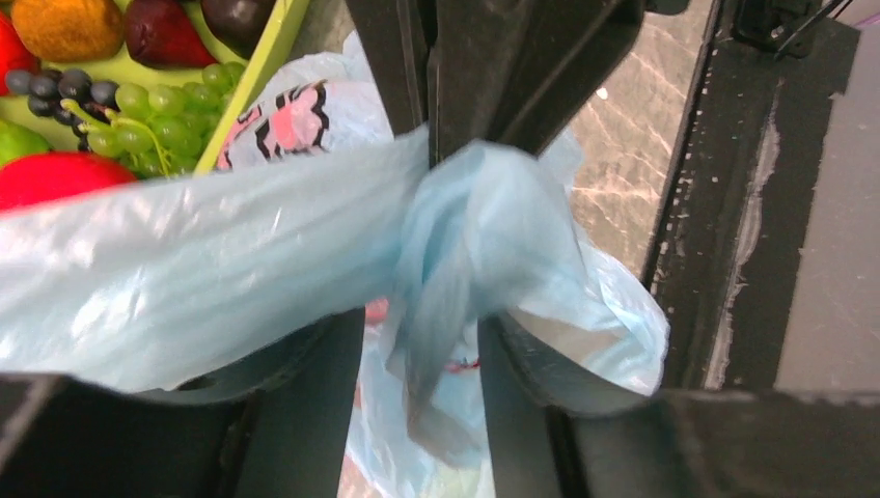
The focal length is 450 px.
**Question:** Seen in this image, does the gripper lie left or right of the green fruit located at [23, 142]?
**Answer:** right

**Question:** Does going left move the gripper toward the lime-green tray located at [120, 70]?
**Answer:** yes

